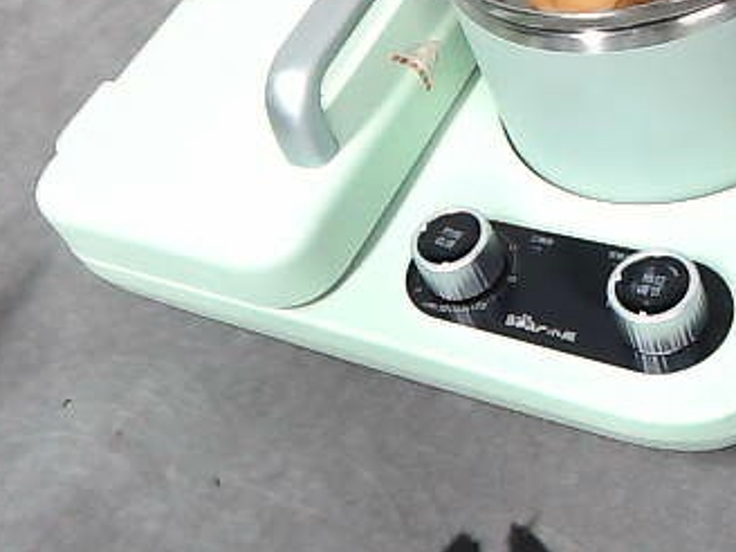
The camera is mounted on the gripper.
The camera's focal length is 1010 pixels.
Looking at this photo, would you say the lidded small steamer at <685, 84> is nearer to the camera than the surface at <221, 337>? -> yes
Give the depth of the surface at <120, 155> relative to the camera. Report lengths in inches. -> Maybe 19.2 inches.
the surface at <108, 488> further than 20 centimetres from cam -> yes
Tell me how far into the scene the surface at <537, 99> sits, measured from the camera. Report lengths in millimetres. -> 377 millimetres from the camera.
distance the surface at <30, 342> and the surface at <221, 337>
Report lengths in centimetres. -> About 11.8 centimetres, straight-line.
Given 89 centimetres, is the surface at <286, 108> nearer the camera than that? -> yes
